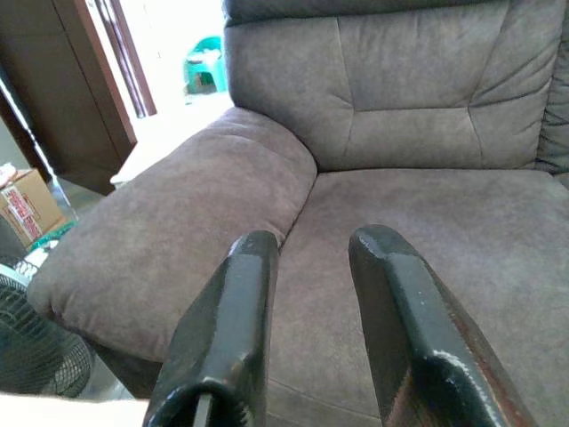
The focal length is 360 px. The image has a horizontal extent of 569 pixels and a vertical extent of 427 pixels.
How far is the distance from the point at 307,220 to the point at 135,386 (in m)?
0.38

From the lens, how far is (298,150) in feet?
2.47

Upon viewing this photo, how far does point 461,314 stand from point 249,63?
0.79 meters

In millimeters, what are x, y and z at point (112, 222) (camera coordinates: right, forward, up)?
(-216, 452, -24)

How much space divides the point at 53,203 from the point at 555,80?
52.01 inches

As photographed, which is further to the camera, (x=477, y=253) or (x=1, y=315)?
(x=1, y=315)

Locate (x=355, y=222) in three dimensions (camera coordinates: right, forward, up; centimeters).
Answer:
(11.9, 58.1, -3.1)

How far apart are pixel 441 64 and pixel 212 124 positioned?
1.568ft

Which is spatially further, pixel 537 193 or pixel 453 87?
pixel 453 87

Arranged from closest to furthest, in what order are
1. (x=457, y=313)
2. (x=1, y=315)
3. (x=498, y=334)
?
(x=457, y=313), (x=498, y=334), (x=1, y=315)

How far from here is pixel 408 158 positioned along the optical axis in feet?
2.41

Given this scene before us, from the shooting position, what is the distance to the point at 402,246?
3.18 inches

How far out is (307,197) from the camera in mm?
702

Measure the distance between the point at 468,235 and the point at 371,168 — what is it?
0.29m

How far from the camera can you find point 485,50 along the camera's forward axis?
0.67 metres

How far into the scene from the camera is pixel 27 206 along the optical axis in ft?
3.36

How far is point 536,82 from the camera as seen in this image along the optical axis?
67.4 cm

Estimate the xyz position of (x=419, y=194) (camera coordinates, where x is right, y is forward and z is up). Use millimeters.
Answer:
(242, 630, 17)

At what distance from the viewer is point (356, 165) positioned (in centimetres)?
76.8

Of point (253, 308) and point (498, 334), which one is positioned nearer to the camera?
point (253, 308)

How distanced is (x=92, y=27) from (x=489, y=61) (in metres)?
1.13

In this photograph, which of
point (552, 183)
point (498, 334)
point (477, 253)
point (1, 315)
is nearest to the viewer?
point (498, 334)

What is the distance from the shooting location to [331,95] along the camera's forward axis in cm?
73.9
